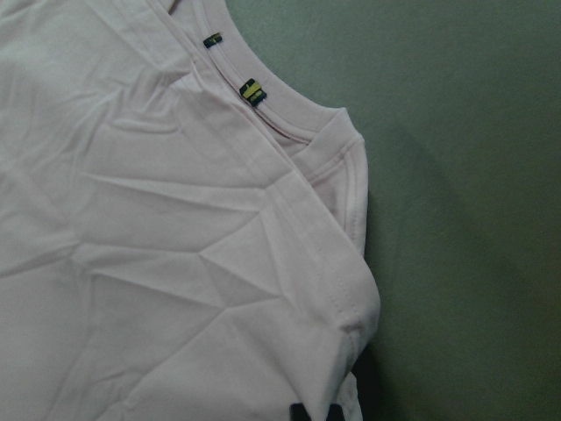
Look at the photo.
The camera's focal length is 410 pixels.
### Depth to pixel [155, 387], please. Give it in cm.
That's 22.8 centimetres.

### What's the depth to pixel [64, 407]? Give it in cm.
Estimated at 23.2 centimetres.

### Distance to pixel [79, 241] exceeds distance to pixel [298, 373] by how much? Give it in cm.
By about 7.1 centimetres.

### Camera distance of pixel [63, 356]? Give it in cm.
Depth: 24.0 centimetres.

